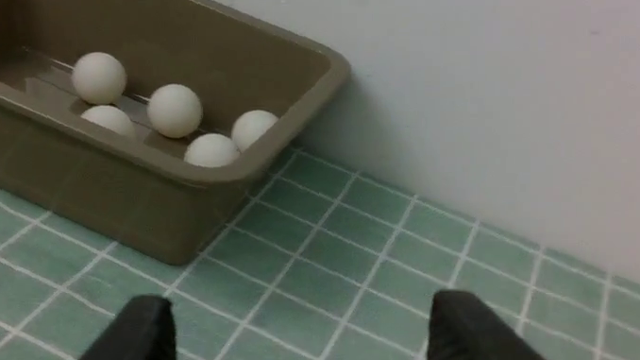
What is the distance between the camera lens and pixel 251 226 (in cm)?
56.6

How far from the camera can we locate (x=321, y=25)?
2.035ft

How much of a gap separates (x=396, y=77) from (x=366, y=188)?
8.6cm

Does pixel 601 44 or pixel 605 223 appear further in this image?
pixel 605 223

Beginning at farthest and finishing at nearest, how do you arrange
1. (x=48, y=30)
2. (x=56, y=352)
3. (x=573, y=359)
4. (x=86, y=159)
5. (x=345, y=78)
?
(x=48, y=30), (x=345, y=78), (x=573, y=359), (x=86, y=159), (x=56, y=352)

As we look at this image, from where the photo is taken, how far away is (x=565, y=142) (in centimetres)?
59.3

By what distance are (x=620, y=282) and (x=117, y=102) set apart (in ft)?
1.285

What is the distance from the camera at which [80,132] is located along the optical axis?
453 millimetres

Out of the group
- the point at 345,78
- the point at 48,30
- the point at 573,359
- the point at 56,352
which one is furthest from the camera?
the point at 48,30

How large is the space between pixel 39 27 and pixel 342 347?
1.228ft

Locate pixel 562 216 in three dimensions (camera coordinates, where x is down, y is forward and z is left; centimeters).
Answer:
(2.6, 61.9, -17.1)

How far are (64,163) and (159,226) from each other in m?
0.065

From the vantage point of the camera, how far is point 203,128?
665 mm

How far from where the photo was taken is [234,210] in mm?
573

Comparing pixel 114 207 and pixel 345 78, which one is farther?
pixel 345 78

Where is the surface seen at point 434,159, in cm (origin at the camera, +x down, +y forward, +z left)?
(-1.6, 63.7, -8.4)

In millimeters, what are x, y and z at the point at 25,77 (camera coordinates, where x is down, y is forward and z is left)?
(-80, 664, 233)

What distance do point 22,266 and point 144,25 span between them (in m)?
0.236

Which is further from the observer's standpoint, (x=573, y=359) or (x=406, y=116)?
(x=406, y=116)

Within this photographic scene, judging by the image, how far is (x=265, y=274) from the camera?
20.73 inches

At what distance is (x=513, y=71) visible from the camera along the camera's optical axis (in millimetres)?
583

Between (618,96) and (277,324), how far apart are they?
0.875ft

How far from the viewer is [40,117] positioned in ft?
1.502
